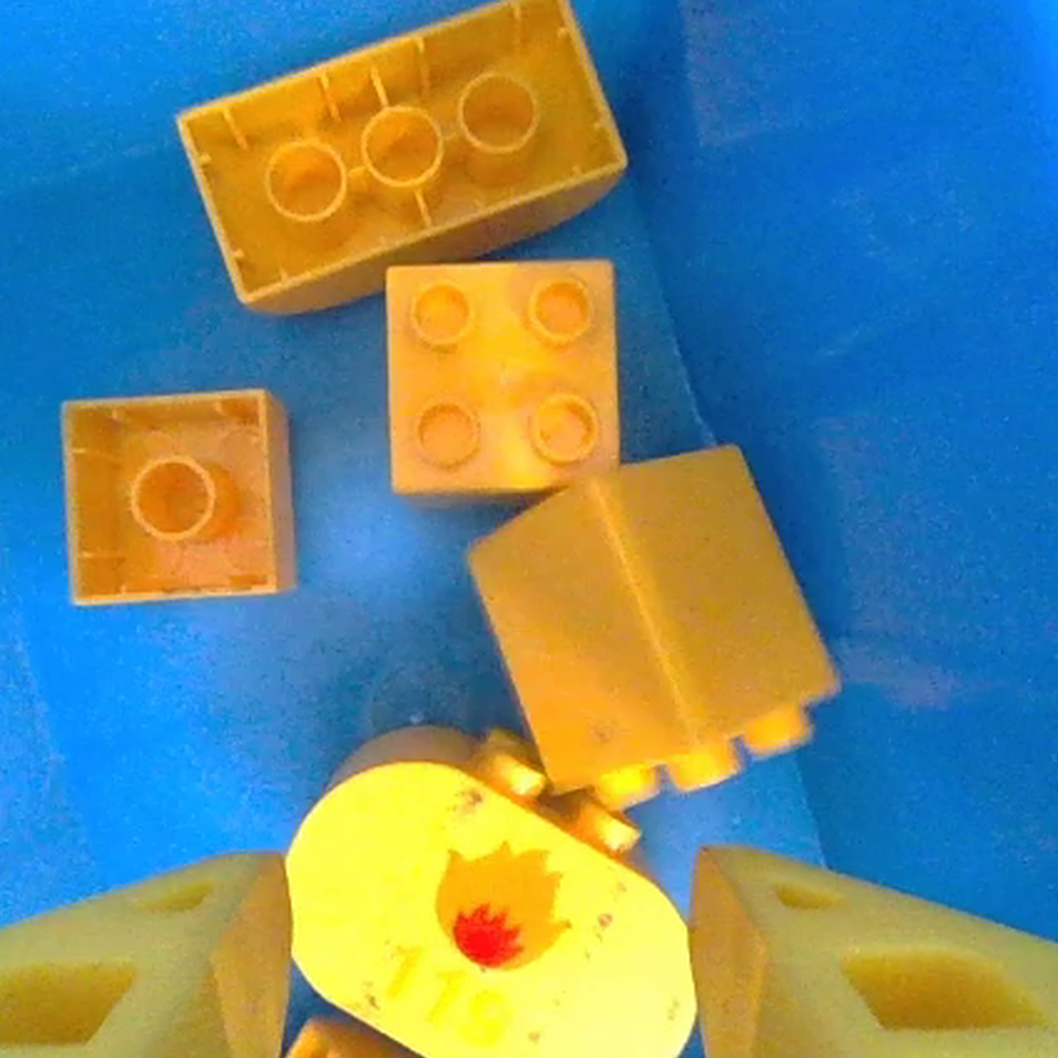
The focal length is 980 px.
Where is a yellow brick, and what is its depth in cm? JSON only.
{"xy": [441, 143], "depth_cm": 15.1}
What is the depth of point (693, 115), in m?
0.138
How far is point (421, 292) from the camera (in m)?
0.138
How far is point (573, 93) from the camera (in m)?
0.154
